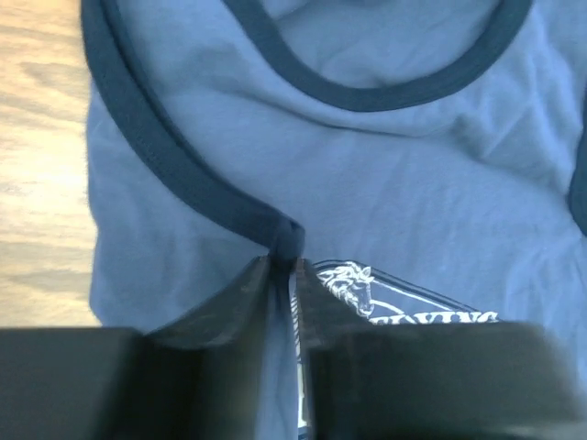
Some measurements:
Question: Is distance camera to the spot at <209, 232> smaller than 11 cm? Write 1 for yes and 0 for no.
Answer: 0

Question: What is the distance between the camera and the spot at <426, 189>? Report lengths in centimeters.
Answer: about 21.5 cm

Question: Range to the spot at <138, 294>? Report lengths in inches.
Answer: about 6.9 in

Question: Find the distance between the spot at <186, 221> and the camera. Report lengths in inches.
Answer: about 7.1 in

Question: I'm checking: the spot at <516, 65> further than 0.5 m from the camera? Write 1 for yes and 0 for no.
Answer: 0

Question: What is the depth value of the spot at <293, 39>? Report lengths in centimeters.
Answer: about 18.5 cm

